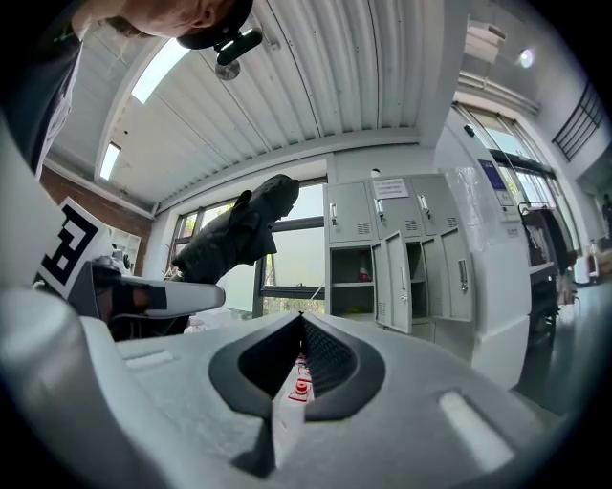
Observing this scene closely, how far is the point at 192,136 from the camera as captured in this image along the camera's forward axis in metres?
1.399

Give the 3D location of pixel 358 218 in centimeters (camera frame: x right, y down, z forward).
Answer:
(32.6, -14.5, 84.0)

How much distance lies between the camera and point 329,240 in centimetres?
85.8

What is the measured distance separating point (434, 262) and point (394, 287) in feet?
1.007

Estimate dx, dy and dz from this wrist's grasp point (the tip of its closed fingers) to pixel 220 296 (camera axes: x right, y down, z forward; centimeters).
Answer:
(-7.6, 0.1, 2.0)

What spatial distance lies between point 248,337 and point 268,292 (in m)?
1.698

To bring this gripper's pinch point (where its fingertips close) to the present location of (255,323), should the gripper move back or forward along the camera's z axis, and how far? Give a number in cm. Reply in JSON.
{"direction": "back", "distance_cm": 2.6}

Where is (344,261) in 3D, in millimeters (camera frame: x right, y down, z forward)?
(341, 163, 1189)

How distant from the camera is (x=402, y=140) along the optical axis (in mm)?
1310

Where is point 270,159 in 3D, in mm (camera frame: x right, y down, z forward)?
(-458, -1113, 1753)

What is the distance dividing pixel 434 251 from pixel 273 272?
1643mm

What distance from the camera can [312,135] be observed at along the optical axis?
61.97 inches

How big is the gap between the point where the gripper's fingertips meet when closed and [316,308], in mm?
1511

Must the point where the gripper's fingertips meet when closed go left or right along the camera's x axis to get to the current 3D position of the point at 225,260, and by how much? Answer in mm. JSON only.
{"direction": "left", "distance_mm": 83}

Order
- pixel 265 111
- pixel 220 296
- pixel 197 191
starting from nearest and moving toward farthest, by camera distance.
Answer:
pixel 220 296, pixel 265 111, pixel 197 191

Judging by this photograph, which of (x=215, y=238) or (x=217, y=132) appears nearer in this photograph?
(x=215, y=238)

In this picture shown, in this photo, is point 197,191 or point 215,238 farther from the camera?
point 197,191

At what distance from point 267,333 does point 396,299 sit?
64.5 cm

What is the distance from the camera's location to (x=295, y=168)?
176.5cm

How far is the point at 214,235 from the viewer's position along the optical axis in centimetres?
14.5

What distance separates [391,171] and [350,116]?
784mm

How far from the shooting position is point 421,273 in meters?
0.699

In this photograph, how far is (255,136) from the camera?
5.150 feet

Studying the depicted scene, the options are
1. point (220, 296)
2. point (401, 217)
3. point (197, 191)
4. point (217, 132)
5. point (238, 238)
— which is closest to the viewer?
point (220, 296)

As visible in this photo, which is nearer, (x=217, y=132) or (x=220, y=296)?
(x=220, y=296)

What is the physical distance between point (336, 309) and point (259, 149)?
216.7cm

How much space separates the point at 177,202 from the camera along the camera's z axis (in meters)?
2.583
